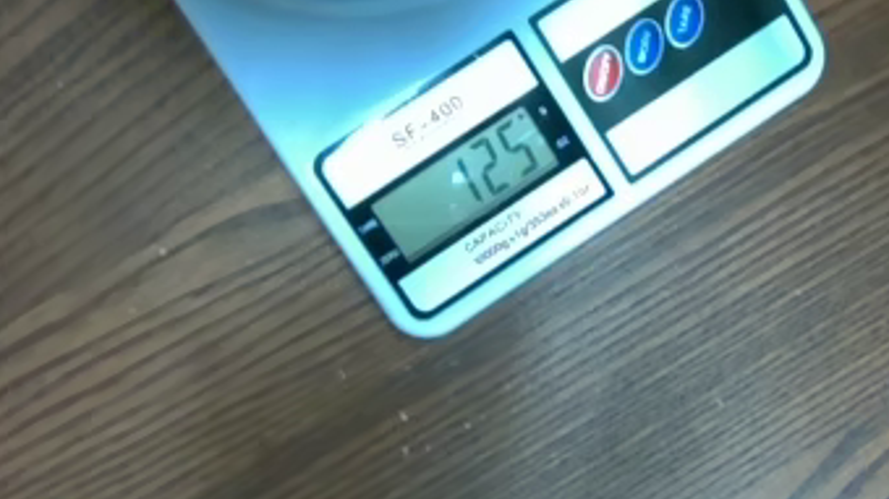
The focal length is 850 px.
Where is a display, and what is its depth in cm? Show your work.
Location: (500, 160)
Edge pixels: (391, 233), (541, 133)
Size in pixels = sqrt((541 - 391)**2 + (233 - 133)**2) = 180 px
Real size ~ 5.2 cm
Depth = focal length * real size / size in pixels = 850 * 5.2 / 180 = 24.6 cm
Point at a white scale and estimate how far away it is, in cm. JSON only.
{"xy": [485, 108], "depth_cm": 24.3}
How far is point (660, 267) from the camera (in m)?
0.267
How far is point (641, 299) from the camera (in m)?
0.267
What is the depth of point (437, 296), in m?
0.247
